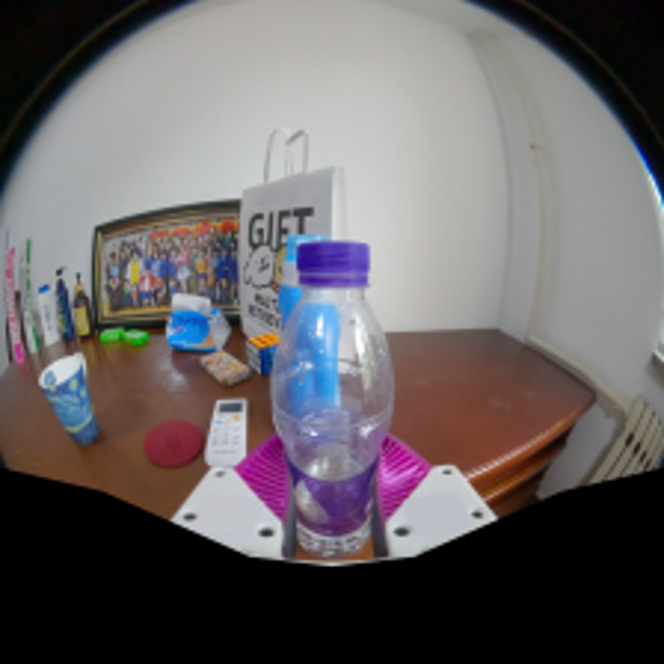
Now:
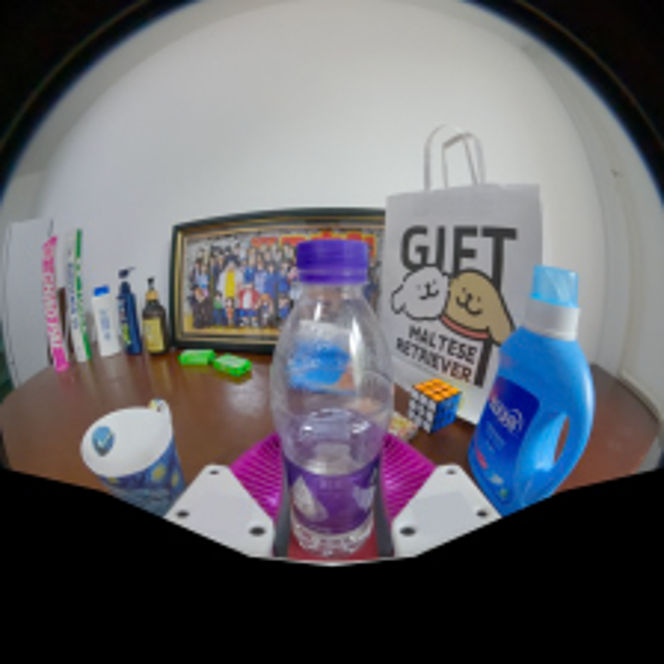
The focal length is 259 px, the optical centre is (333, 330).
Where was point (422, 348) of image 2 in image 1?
[262, 310]
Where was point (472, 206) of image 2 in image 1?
[288, 193]
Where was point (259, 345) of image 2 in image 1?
[156, 320]
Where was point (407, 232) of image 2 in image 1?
[252, 218]
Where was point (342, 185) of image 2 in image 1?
[220, 180]
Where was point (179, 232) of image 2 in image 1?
[99, 232]
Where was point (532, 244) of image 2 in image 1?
[324, 218]
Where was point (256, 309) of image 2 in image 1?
[153, 291]
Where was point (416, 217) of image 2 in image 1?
[257, 206]
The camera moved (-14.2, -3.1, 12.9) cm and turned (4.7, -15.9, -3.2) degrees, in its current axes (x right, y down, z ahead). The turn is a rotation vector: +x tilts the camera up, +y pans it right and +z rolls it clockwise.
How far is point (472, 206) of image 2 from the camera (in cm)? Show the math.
Match in image 1: (288, 193)
Lens distortion: too large to triangulate
Depth by eye ≈ 28.7 cm
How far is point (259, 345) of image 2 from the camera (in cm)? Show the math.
Match in image 1: (156, 320)
Lens distortion: too large to triangulate
Depth by eye ≈ 60.3 cm
